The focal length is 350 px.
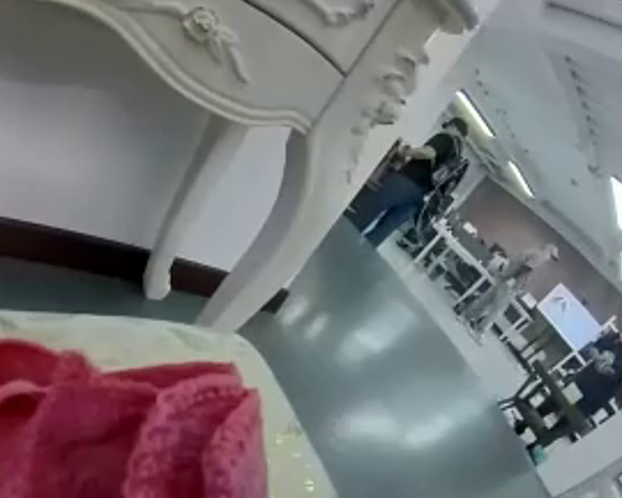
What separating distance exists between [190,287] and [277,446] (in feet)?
2.90

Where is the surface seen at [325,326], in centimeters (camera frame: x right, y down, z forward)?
(7.0, 32.4, 149.2)

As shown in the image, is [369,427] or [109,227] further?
[369,427]

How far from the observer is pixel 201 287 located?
1000mm

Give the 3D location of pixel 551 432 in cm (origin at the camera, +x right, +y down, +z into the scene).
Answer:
(212.6, 133.2, 249.0)

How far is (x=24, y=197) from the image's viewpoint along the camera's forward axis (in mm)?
646

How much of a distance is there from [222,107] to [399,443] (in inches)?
47.35

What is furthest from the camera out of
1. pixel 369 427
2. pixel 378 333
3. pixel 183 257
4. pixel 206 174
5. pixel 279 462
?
pixel 378 333

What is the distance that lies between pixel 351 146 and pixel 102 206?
604 millimetres

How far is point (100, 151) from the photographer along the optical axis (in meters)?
0.69

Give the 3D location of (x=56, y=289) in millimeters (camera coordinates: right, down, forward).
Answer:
(-590, 56, 690)

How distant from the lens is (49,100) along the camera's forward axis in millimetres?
589

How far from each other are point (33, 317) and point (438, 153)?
4.45 metres

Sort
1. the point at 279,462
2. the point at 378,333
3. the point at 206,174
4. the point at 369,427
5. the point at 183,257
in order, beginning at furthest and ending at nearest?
the point at 378,333, the point at 369,427, the point at 183,257, the point at 206,174, the point at 279,462

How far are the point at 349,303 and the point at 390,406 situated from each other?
0.71 meters

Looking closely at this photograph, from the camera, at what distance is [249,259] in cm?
49.6

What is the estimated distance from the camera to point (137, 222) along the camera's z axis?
814mm

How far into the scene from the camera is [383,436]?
1.09 metres

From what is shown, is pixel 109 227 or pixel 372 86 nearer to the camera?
pixel 372 86

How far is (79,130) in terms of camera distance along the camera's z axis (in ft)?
2.12

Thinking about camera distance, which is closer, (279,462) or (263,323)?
(279,462)

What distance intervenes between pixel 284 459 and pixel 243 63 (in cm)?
32.3

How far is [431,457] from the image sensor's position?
1.18 meters
